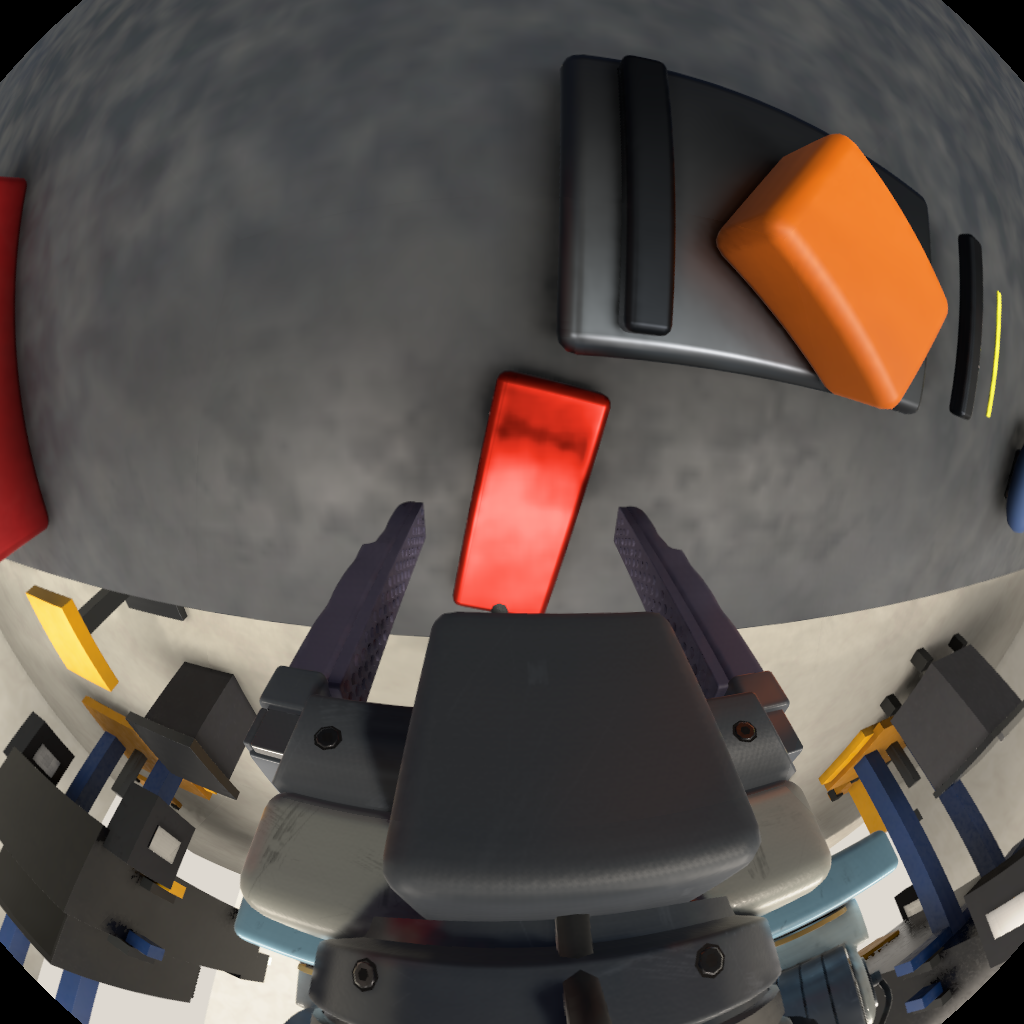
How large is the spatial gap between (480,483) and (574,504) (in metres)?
0.043

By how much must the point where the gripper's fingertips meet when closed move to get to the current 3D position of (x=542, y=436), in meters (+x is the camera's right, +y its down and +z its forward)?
(0.009, -0.036, -0.003)

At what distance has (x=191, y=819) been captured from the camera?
291.8 cm

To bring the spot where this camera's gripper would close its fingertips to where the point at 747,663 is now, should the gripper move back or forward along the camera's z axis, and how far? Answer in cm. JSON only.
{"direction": "back", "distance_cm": 8.9}

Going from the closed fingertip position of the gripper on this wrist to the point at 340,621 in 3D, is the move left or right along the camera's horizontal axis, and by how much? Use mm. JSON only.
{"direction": "left", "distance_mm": 46}

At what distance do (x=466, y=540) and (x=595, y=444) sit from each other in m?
0.073

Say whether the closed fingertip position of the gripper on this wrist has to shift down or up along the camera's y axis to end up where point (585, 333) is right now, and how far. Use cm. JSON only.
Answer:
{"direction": "up", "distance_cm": 6.8}

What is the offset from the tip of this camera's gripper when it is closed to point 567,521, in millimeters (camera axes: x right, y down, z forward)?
(21, 0, 14)

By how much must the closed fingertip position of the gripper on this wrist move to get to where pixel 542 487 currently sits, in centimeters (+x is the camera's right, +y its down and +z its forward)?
(0.9, -1.5, 0.7)

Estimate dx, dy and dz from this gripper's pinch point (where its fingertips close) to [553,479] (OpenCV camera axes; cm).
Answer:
(1.4, -1.8, 0.5)

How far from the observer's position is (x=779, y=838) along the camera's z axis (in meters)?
0.033

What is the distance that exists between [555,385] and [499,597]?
10.6 centimetres

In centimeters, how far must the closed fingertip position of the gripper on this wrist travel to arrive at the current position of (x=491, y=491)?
2.0

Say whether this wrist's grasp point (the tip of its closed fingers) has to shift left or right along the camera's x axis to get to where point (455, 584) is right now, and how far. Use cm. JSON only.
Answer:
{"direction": "left", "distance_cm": 3.2}

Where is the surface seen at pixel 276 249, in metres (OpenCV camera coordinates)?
(-0.111, -0.123, 0.138)

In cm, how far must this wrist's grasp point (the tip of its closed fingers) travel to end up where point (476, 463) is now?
3.7

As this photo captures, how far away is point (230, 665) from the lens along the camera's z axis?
1.451 metres

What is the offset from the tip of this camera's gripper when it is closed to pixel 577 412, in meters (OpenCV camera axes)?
(0.023, -0.045, -0.007)

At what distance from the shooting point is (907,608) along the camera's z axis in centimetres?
139.9

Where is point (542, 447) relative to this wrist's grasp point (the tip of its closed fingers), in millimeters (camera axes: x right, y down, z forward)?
(9, -31, -1)
